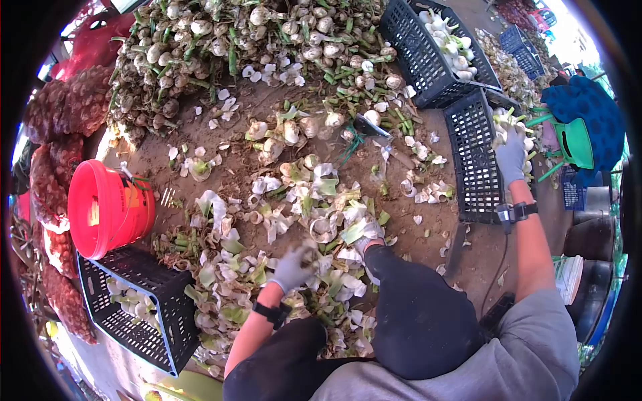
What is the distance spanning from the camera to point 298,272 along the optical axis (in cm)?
42.7

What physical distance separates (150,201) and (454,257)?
100.9 centimetres

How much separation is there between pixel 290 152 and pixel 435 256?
1.866ft

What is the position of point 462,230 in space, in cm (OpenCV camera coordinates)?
(48.4, 7.8, 59.1)

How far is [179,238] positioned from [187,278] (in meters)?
0.114

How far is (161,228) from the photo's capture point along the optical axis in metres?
0.487

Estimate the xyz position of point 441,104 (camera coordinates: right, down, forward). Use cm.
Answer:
(40.7, -35.7, 55.7)

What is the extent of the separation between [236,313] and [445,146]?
2.727 feet

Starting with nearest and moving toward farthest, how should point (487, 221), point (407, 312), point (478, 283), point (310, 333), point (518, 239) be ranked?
1. point (407, 312)
2. point (518, 239)
3. point (310, 333)
4. point (487, 221)
5. point (478, 283)

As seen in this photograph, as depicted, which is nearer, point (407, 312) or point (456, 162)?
point (407, 312)

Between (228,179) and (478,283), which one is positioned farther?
(478,283)

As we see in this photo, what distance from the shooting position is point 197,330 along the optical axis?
46.3 centimetres

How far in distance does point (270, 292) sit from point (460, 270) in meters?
0.666

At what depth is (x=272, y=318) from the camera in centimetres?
37.8

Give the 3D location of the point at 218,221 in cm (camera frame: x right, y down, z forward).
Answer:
(-27.8, 3.6, 49.1)

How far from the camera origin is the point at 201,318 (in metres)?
0.433

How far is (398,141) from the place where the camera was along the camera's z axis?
1.926ft

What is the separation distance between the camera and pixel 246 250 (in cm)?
53.2

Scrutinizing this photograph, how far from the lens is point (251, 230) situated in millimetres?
533

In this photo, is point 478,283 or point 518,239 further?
point 478,283

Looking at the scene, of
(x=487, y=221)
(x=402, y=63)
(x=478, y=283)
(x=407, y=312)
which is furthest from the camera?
(x=478, y=283)

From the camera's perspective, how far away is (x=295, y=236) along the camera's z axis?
1.825 ft

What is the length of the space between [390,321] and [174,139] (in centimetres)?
68.4
